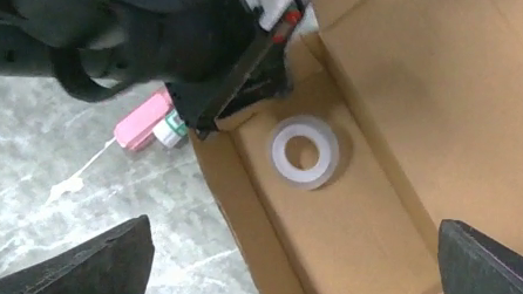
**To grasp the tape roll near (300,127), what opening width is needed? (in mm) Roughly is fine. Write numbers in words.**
Forty-nine millimetres

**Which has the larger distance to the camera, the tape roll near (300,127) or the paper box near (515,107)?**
The tape roll

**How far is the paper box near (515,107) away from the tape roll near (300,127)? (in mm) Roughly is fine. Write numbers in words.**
One hundred thirty-seven millimetres

